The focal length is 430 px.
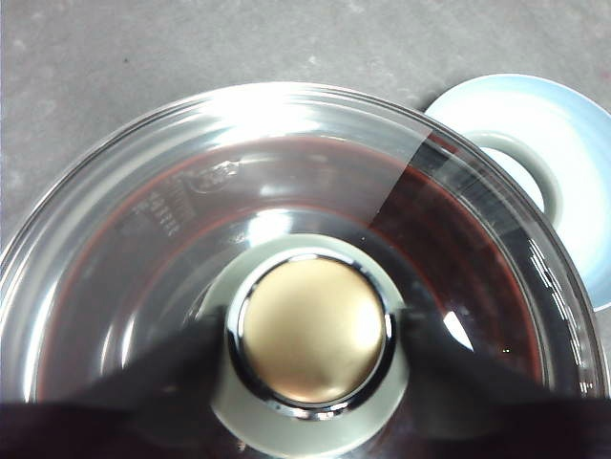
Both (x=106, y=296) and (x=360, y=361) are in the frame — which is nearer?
(x=360, y=361)

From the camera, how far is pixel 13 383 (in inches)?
6.57

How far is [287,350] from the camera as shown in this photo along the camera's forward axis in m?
0.11

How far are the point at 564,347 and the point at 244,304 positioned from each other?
145 millimetres

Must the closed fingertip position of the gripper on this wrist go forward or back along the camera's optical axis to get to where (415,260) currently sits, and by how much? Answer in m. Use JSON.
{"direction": "forward", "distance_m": 0.088}

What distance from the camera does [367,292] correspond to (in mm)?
116

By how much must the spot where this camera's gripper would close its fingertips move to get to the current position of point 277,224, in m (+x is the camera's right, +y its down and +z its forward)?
(-0.018, -0.030, 0.094)

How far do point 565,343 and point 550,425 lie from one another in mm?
144

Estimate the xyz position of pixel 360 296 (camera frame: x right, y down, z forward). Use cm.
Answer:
(1.3, 1.8, 11.6)

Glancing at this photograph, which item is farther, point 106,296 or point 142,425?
point 106,296

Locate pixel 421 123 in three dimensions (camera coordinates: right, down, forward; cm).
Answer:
(5.2, -5.1, 20.9)

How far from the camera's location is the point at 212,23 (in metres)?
0.39

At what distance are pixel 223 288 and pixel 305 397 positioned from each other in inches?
1.63

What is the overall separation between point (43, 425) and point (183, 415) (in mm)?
46

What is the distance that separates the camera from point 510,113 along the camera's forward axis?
37.2 centimetres

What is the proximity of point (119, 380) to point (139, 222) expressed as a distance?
0.436 feet

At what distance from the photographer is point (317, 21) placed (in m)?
0.40

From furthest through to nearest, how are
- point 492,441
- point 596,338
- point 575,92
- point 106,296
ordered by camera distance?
point 575,92, point 106,296, point 596,338, point 492,441

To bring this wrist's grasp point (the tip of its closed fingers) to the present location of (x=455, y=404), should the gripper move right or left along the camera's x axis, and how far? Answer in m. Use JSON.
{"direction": "right", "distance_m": 0.030}

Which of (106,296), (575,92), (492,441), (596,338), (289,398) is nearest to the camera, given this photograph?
(492,441)

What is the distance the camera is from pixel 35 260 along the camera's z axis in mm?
177

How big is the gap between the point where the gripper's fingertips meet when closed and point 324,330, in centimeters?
2.0

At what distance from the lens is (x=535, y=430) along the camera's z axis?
6.5 cm

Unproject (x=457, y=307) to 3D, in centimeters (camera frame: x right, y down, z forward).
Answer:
(7.1, 3.8, 21.3)

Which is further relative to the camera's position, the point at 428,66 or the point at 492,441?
the point at 428,66

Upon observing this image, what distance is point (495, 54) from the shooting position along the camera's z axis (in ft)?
1.31
